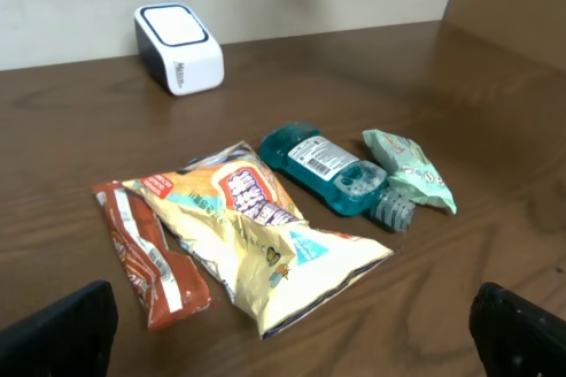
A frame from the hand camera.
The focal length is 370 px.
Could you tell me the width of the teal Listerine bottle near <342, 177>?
5.6 cm
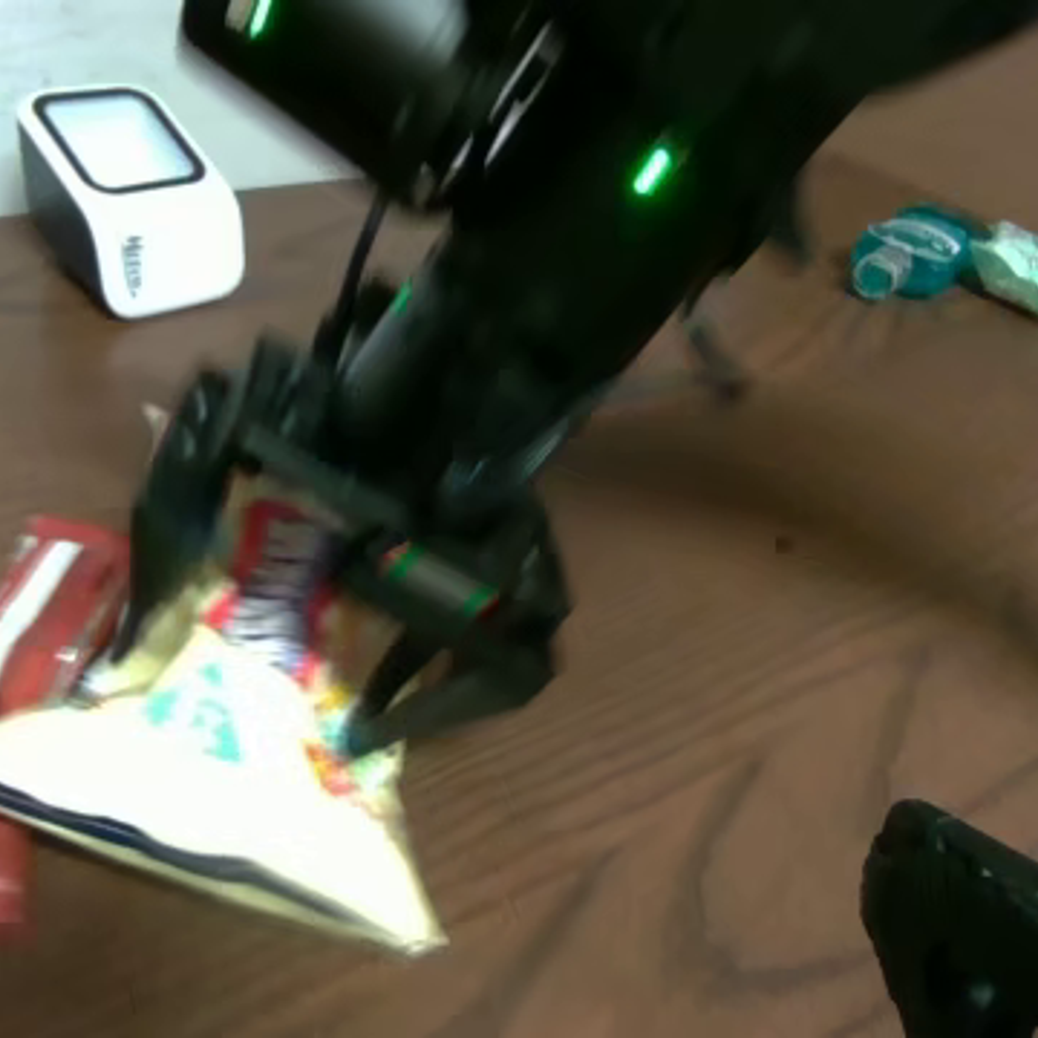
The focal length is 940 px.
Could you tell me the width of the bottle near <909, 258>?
8.3 cm
